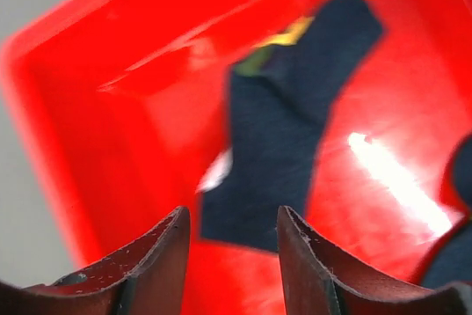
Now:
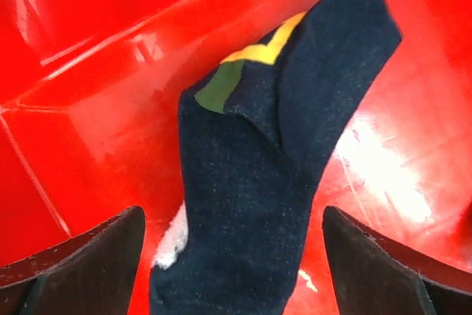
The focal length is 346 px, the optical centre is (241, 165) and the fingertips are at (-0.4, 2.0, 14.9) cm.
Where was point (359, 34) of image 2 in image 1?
[350, 25]
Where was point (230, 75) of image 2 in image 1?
[261, 54]
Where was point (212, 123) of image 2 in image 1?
[248, 88]
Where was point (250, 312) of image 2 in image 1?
[270, 228]
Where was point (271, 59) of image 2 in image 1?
[289, 42]
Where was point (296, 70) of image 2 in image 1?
[305, 48]
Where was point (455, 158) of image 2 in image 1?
[435, 121]
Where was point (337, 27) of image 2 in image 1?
[334, 20]
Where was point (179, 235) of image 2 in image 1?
[223, 167]
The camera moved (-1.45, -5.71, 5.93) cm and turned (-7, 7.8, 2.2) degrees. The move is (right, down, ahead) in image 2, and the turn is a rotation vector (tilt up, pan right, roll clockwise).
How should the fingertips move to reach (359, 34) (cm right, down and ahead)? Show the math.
Match in image 1: (350, 25)
Lens distortion: small
Without the rotation = (350, 25) rotated by (7, -7.8, -2.2) degrees = (299, -25)
Shift in x = 299 - 359 = -60 px
Pixels from centre = 299 - 241 = 58 px
Depth = (focal length * move right - pixels from centre * move ahead) / shift = (346 * (-1.45) - 58 * 5.93) / (-60) = (-501.7 - 343.94) / (-60) = -845.64 / (-60) = 14.1 cm
Right of the camera = (x - centre x) * depth / focal length = (359 - 241) * 14.1 / 346 = 4.8 cm
Down from the camera = (y - centre y) * depth / focal length = (34 - 165) * 14.1 / 346 = -5.3 cm
From the fingertips = (right, down, depth) - fingertips = (4.8, -5.3, 14.1) - (-0.4, 2.0, 14.9) = (5.2, -7.3, -0.8) cm
Between the fingers? no
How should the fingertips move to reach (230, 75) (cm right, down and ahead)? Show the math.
Match in image 1: (261, 54)
Lens distortion: small
Without the rotation = (261, 54) rotated by (7, -7.8, -2.2) degrees = (208, 5)
Shift in y = 5 - 75 = -70 px
Pixels from centre = 5 - 165 = -160 px
Depth = (focal length * move down - pixels from centre * move ahead) / shift = (346 * (-5.71) - (-160) * 5.93) / (-70) = (-1975.66 - (-948.8)) / (-70) = -1026.86 / (-70) = 14.7 cm
Right of the camera = (x - centre x) * depth / focal length = (230 - 241) * 14.7 / 346 = -0.5 cm
Down from the camera = (y - centre y) * depth / focal length = (75 - 165) * 14.7 / 346 = -3.8 cm
From the fingertips = (right, down, depth) - fingertips = (-0.5, -3.8, 14.7) - (-0.4, 2.0, 14.9) = (-0.1, -5.8, -0.2) cm
Between the fingers? no
